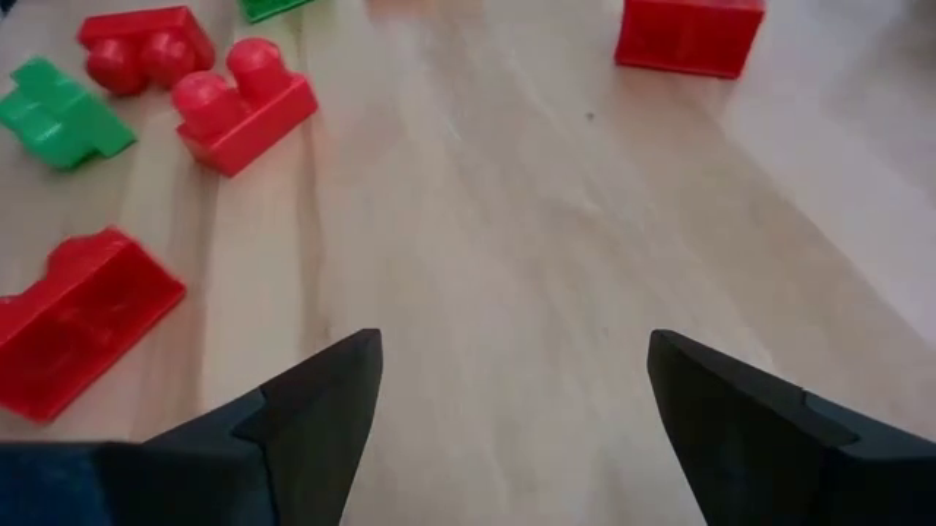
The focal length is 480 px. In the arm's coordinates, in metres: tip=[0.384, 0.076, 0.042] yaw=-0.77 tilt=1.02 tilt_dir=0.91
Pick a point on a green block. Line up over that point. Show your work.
Green block: at (66, 126)
Going straight down, the gripper lands at: (534, 424)
Offset right in the image ≈ -0.218 m
Offset up in the image ≈ 0.145 m
Image right, in the arm's axes = (cos(yaw), sin(yaw)) = (cos(-0.77), sin(-0.77)) = (0.718, -0.696)
Image up, in the arm's axes = (-sin(yaw), cos(yaw)) = (0.696, 0.718)
Move = offset right × image right + offset up × image up = -0.218 × (0.718, -0.696) + 0.145 × (0.696, 0.718) = (-0.056, 0.256) m
New position = tip + move = (0.384, 0.076) + (-0.056, 0.256) = (0.328, 0.332) m
Length of the move = √((-0.056)² + 0.256²) = 0.262 m
Lined up before moving (within 0.02 m)? 0.262 ≥ 0.02, so no
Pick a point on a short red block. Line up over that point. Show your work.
Short red block: at (239, 117)
Going straight down, the gripper lands at: (534, 424)
Offset right in the image ≈ -0.129 m
Offset up in the image ≈ 0.143 m
Image right, in the arm's axes = (cos(yaw), sin(yaw)) = (cos(-0.77), sin(-0.77)) = (0.718, -0.696)
Image up, in the arm's axes = (-sin(yaw), cos(yaw)) = (0.696, 0.718)
Move = offset right × image right + offset up × image up = -0.129 × (0.718, -0.696) + 0.143 × (0.696, 0.718) = (0.007, 0.192) m
New position = tip + move = (0.384, 0.076) + (0.007, 0.192) = (0.391, 0.268) m
Length of the move = √(0.007² + 0.192²) = 0.192 m
Lined up before moving (within 0.02 m)? 0.192 ≥ 0.02, so no
